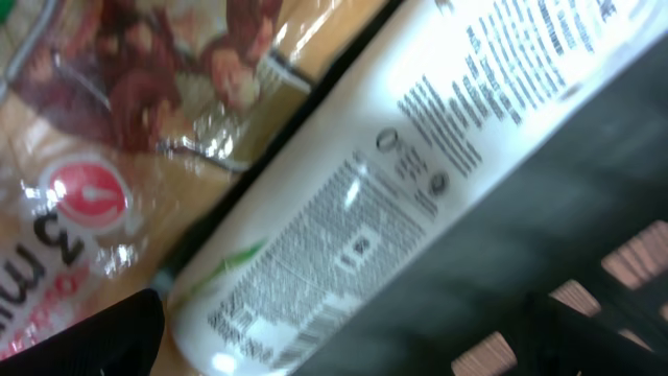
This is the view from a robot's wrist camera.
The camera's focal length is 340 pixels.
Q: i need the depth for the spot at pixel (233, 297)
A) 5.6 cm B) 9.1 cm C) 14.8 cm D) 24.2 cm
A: B) 9.1 cm
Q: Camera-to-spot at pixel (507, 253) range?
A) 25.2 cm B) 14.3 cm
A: B) 14.3 cm
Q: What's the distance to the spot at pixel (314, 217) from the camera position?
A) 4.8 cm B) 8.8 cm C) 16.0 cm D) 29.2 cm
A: B) 8.8 cm
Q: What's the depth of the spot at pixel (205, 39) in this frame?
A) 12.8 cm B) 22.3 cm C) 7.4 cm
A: C) 7.4 cm
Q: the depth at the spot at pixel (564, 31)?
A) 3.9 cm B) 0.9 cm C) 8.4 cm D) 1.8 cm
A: C) 8.4 cm
